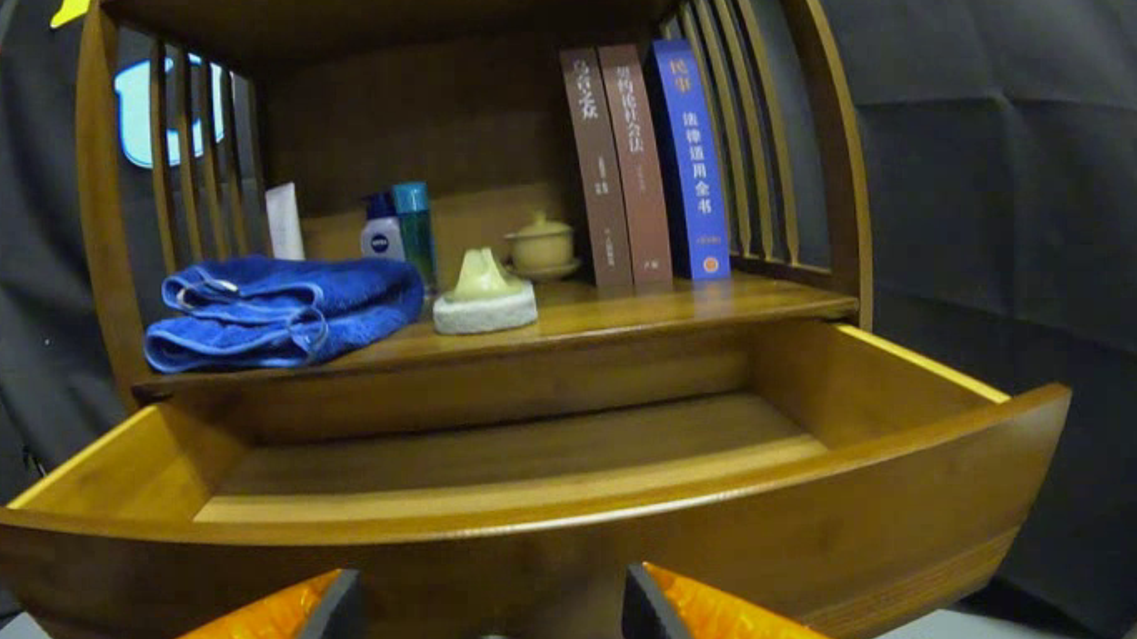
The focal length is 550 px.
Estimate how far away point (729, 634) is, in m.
0.095
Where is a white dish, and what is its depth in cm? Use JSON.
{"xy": [486, 298], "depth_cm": 36.3}
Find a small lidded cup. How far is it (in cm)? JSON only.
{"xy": [543, 243], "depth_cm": 54.7}
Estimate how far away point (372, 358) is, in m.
0.334
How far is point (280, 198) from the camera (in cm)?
55.0
